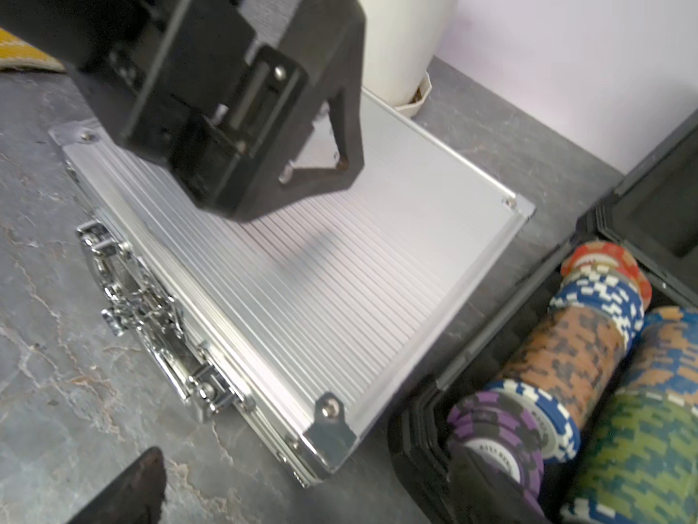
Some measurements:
whats the distance gripper tips -> the lid at column 686, row 211
[centimetres] Answer in JSON.
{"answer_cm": 28.8}
